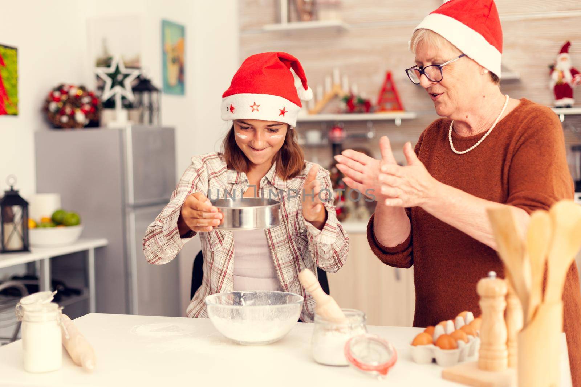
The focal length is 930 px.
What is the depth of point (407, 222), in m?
2.297
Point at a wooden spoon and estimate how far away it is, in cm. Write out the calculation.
Location: (512, 252)
Endpoints: (498, 207), (527, 315)
Size in pixels = √((527 - 498)² + (315 - 207)²) = 112 px
Real size ≈ 19.0 cm
Depth = focal length × real size / size in pixels = 930 × 19.0 / 112 = 157.8 cm
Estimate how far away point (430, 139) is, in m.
2.374
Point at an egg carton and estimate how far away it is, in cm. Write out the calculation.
Location: (445, 354)
Endpoints: (411, 357), (479, 347)
Size in pixels = √((479 - 411)² + (357 - 347)²) = 69 px
Real size ≈ 13.4 cm
Depth = focal length × real size / size in pixels = 930 × 13.4 / 69 = 180.6 cm
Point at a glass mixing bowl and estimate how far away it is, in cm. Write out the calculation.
Location: (254, 316)
Endpoints: (208, 316), (300, 314)
Size in pixels = √((300 - 208)² + (316 - 314)²) = 92 px
Real size ≈ 19.3 cm
Depth = focal length × real size / size in pixels = 930 × 19.3 / 92 = 195.1 cm
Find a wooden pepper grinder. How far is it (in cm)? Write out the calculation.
Location: (492, 324)
Endpoints: (491, 271), (494, 370)
Size in pixels = √((494 - 491)² + (370 - 271)²) = 99 px
Real size ≈ 18.2 cm
Depth = focal length × real size / size in pixels = 930 × 18.2 / 99 = 171.0 cm
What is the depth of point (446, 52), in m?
2.186
